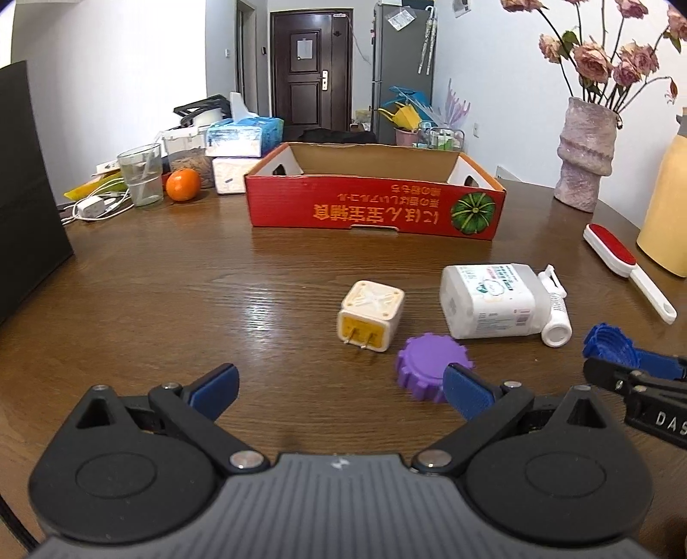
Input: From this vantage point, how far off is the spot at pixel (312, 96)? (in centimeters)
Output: approximately 409.1 cm
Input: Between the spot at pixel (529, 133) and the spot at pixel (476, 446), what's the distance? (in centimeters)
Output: approximately 150.2 cm
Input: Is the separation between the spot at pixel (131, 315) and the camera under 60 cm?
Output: yes
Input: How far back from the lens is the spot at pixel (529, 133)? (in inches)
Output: approximately 44.2 in
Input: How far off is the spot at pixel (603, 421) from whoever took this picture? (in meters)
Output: approximately 0.063 m
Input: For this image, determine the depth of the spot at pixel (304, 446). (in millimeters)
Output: approximately 175 mm
